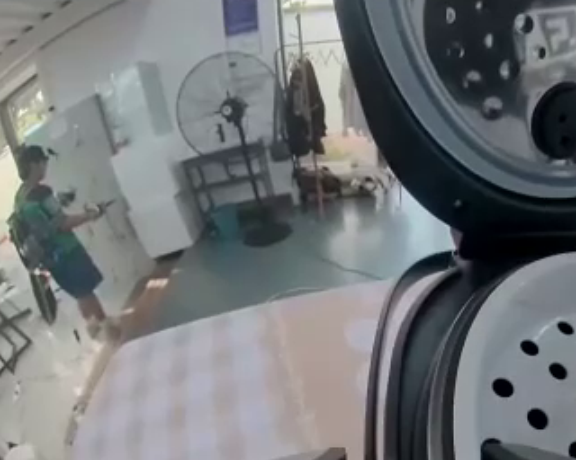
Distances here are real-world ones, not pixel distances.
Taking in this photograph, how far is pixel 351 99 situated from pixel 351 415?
277.8 cm

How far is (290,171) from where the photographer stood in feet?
9.546

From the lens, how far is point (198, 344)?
420mm

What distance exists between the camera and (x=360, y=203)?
2709 millimetres

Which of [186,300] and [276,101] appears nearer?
[186,300]

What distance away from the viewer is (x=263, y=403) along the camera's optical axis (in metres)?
0.292

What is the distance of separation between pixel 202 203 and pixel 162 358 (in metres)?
2.658

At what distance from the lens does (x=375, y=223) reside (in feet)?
7.534

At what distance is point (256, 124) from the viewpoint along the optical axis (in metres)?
2.793

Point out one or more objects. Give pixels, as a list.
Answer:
- raised lid [546, 18]
- rice cooker [418, 398]

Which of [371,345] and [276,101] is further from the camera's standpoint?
[276,101]

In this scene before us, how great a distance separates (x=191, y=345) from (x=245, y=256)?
1.917 m

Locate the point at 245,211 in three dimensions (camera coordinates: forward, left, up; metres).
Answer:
(2.687, 0.377, 0.171)

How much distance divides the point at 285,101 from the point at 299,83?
0.283 metres

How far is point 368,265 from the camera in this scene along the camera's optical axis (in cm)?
180.3

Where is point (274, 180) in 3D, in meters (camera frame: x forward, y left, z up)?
(3.018, 0.143, 0.499)

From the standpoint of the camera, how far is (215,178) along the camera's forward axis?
291.7 centimetres

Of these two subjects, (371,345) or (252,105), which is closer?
(371,345)
